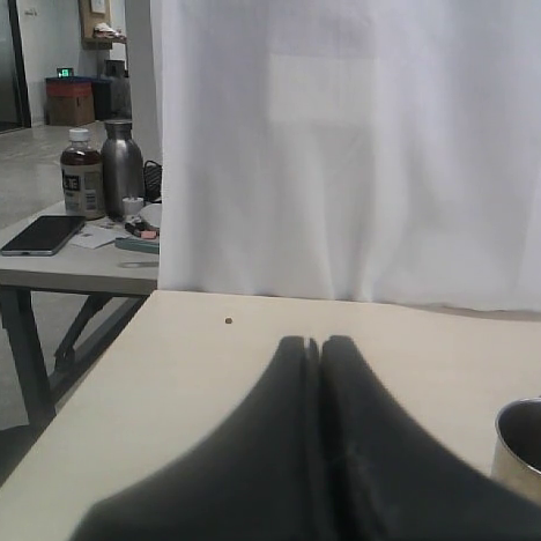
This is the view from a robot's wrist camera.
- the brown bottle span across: 69 mm
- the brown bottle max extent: 163 mm
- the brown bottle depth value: 1012 mm
